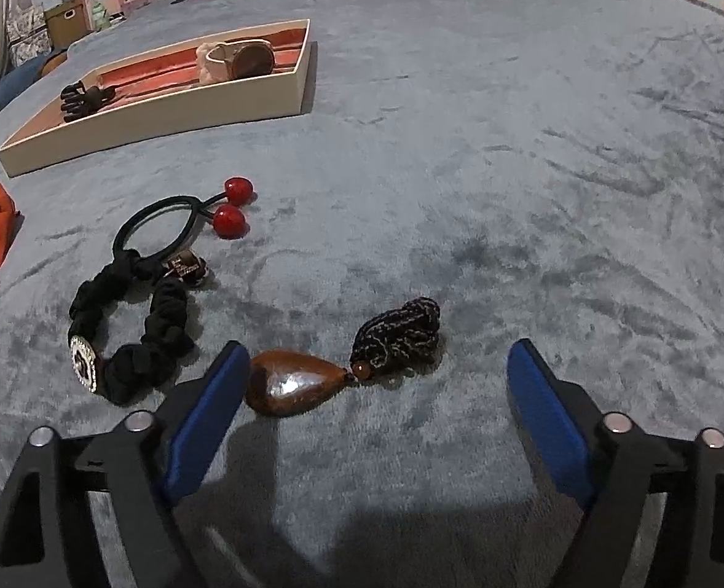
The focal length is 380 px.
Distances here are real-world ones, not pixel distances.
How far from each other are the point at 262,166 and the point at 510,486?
21.0 cm

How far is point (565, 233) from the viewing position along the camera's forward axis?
169 mm

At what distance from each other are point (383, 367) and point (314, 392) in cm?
2.5

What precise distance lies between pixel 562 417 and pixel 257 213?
16.8cm

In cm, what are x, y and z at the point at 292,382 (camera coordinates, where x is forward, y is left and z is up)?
(12.9, 2.4, -3.1)

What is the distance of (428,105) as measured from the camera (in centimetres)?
25.7

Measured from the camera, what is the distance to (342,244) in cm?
17.2

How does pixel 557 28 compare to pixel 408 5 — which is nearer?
pixel 557 28

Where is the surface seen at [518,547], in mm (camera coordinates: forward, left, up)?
(91, -47, -81)

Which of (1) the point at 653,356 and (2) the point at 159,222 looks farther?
(2) the point at 159,222

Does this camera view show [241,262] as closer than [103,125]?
Yes

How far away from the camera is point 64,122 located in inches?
12.96

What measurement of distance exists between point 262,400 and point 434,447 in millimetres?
60

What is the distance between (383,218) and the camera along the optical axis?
180 millimetres

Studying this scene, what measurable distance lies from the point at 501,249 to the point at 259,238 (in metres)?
0.114

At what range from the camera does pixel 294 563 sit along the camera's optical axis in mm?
94

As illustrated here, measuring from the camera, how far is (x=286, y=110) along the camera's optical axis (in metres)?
0.255

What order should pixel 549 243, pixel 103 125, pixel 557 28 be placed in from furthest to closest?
pixel 557 28, pixel 103 125, pixel 549 243

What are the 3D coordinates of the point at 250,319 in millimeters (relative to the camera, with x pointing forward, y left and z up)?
(151, 45, -11)

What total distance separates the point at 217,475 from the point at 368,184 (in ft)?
0.517

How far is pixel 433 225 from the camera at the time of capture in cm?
17.5

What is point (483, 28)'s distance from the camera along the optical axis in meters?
0.422

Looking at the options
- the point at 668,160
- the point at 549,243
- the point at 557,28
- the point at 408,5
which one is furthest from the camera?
the point at 408,5
